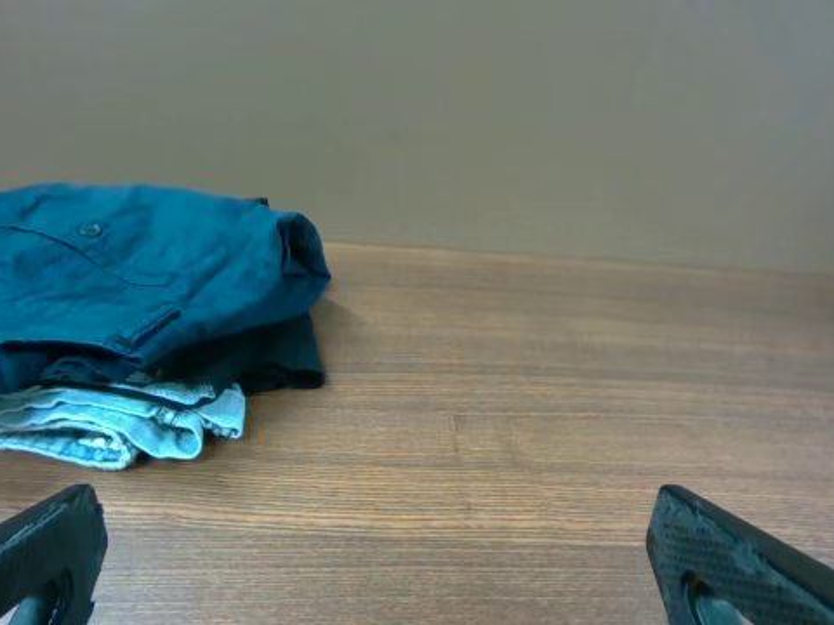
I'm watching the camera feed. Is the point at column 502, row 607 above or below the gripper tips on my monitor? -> In the frame, the point at column 502, row 607 is below the gripper tips.
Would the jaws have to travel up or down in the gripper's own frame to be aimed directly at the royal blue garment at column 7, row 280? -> Go down.
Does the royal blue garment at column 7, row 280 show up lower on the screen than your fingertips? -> No.
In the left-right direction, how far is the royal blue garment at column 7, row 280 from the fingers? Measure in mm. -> I'd say 207 mm left.
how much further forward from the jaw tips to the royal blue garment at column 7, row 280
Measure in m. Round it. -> Roughly 0.21 m.
